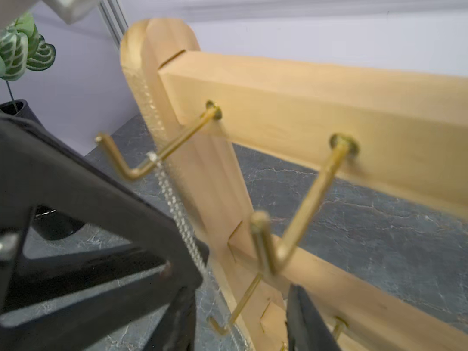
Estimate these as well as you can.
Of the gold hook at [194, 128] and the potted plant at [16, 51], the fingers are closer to the gold hook.
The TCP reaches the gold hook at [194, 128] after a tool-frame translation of 0.013 m left, 0.054 m up and 0.013 m forward.
